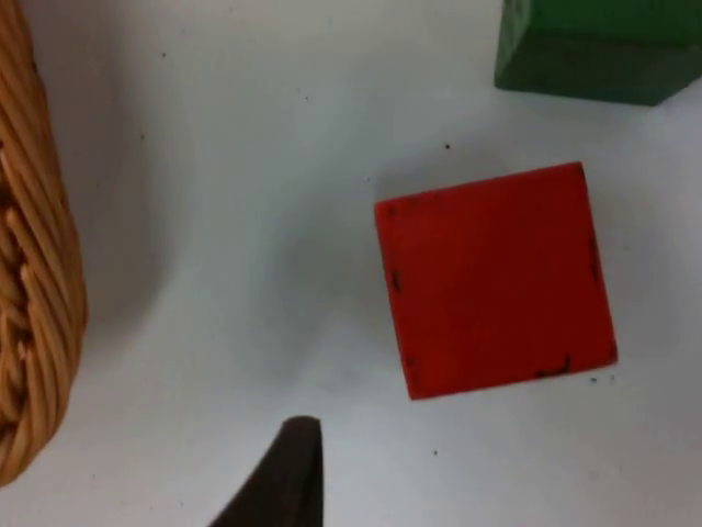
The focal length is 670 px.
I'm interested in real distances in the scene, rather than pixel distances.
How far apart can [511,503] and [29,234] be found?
6.12 inches

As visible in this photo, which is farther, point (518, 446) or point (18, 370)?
point (518, 446)

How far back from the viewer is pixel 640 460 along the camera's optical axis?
0.207m

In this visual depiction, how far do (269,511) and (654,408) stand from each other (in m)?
0.160

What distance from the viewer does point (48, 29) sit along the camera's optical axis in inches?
8.45

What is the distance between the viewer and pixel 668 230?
20.8 centimetres

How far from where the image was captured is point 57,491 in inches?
8.35

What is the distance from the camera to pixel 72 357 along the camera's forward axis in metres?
0.151

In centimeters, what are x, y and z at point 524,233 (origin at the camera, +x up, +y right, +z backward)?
(1.2, 4.1, -15.8)

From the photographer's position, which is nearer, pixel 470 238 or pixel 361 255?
pixel 470 238

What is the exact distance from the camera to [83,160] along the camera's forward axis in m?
0.214

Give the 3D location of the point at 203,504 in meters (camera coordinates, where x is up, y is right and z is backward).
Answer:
(-0.069, -0.046, -0.211)

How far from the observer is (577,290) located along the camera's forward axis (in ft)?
0.514

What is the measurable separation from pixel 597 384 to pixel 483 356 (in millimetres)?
68

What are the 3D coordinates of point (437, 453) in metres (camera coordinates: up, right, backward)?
(-0.053, 0.027, -0.209)

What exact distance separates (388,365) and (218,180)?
0.079 metres

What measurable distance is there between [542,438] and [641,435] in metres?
0.030

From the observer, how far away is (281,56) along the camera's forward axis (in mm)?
212

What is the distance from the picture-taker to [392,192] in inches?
8.28

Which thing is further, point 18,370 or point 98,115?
point 98,115

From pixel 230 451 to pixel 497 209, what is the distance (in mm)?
114
